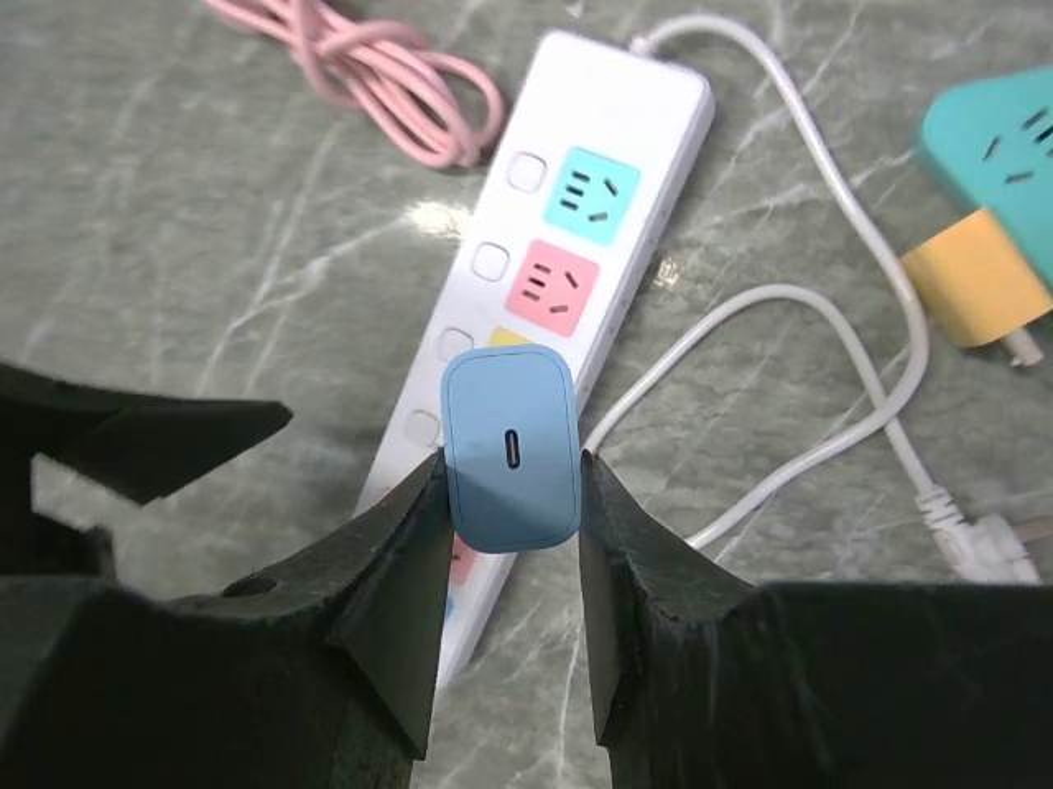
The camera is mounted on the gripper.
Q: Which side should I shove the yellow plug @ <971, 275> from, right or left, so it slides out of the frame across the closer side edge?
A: left
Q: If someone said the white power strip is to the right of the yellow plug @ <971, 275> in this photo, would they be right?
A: no
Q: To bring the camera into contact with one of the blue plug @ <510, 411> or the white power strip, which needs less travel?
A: the blue plug
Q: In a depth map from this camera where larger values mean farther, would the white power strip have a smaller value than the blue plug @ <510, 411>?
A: no
